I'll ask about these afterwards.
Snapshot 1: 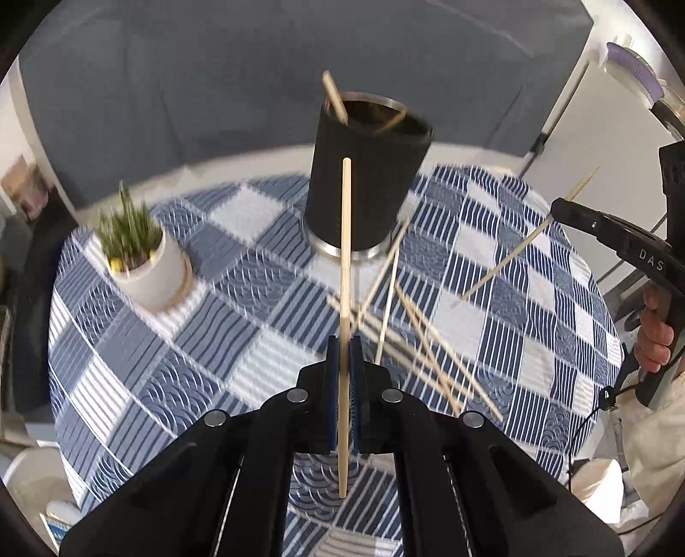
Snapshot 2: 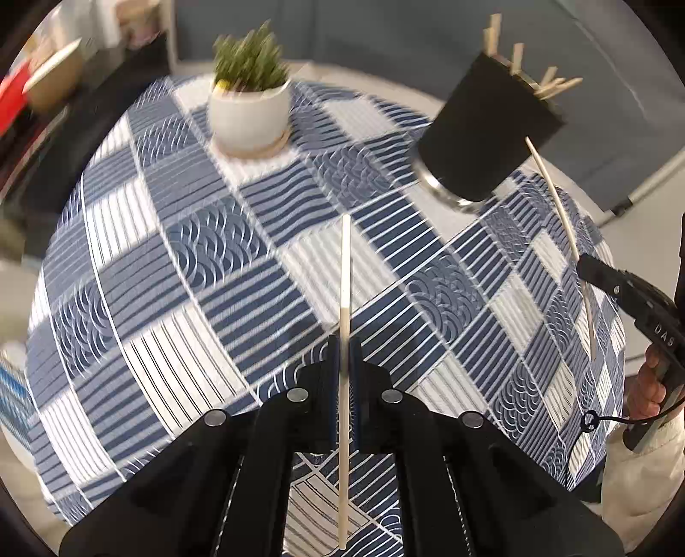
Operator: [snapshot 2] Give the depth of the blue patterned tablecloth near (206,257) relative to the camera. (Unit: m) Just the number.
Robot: 0.185
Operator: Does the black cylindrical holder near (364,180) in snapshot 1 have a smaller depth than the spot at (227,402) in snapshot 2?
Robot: no
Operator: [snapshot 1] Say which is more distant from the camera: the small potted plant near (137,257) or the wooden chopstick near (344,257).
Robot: small potted plant
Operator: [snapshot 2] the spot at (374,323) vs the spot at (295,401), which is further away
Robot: spot at (374,323)
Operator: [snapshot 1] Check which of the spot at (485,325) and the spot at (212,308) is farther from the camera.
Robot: spot at (485,325)
